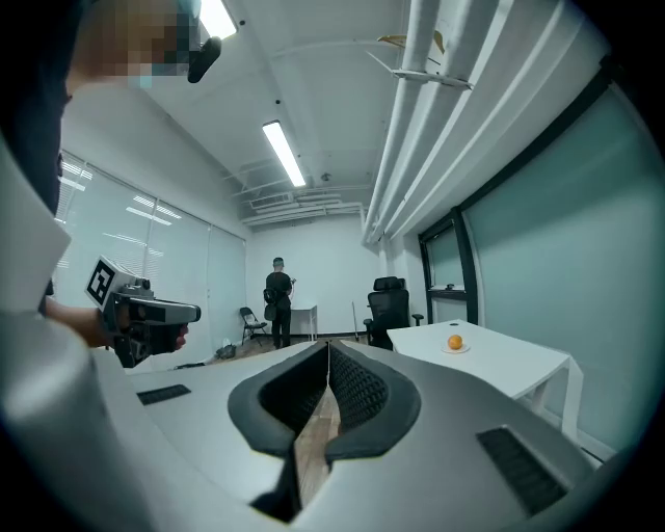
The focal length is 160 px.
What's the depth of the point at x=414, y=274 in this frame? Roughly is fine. 225cm
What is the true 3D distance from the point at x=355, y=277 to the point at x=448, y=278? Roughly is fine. 196cm
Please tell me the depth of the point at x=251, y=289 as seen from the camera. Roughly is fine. 349cm
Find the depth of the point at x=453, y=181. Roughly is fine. 99cm
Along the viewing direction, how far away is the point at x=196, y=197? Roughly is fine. 210cm
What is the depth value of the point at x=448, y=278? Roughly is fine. 173cm
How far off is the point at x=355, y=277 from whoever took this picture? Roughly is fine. 344cm
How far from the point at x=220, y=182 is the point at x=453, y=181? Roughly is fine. 381cm
